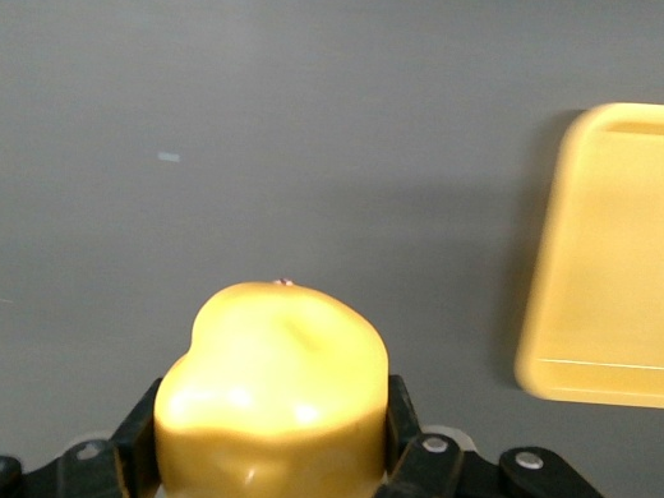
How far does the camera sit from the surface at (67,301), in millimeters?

That's 456mm.

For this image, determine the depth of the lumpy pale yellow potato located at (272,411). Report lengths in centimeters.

It's roughly 11.9cm from the lens.

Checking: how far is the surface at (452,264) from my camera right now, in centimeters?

It's roughly 44.9cm from the lens.

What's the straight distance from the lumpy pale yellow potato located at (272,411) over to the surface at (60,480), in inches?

Around 1.8in, point to point.

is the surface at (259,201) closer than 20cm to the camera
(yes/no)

No.

